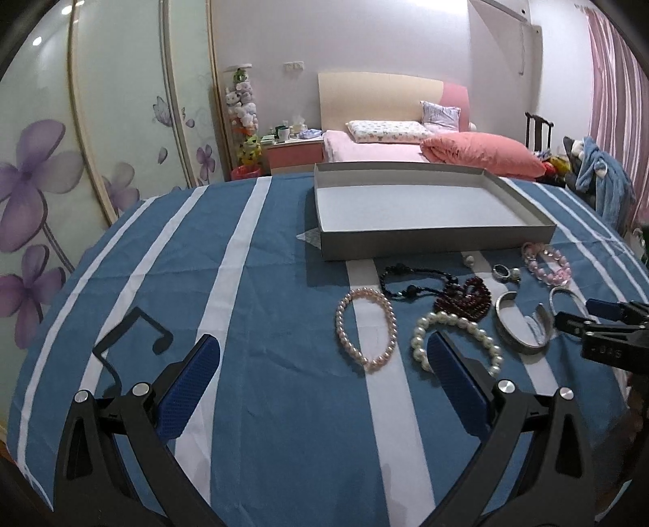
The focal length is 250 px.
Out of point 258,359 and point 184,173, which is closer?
point 258,359

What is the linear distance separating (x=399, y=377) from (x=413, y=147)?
1.817m

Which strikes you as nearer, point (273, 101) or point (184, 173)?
point (184, 173)

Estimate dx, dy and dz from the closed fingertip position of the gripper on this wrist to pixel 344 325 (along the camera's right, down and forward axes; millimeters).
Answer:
(17, 13, 56)

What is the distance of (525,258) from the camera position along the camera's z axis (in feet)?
0.735

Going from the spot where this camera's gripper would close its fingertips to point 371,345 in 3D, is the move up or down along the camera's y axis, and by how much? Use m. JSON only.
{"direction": "down", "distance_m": 0.024}

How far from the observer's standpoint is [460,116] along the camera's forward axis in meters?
1.866

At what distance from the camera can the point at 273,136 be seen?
185.2cm

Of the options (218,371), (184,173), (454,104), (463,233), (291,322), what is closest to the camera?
(218,371)

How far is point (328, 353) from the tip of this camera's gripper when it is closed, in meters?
0.048

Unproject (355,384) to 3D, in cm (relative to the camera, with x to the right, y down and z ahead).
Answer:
(2.1, 7.9, 14.9)

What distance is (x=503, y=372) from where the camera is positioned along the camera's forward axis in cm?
13.8

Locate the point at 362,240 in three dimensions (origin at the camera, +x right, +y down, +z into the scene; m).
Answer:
(0.036, -0.021, 0.227)

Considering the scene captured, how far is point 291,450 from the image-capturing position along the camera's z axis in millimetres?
116

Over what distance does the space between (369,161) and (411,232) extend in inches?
8.11

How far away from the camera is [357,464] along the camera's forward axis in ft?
0.353

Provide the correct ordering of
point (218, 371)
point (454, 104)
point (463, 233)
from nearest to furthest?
point (218, 371), point (463, 233), point (454, 104)

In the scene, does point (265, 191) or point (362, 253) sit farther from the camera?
point (265, 191)

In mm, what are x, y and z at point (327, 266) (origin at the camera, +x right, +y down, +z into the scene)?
(4, 3, 240)

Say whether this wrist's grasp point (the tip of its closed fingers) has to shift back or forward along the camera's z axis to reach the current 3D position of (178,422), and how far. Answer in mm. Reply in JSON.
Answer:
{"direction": "back", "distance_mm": 68}

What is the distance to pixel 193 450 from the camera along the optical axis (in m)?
0.109

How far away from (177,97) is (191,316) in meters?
1.490

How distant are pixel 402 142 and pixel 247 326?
6.175 feet

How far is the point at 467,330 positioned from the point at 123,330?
1.011ft

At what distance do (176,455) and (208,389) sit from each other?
0.185ft

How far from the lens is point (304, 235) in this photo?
282 mm

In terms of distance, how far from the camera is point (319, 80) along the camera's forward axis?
1.696 metres
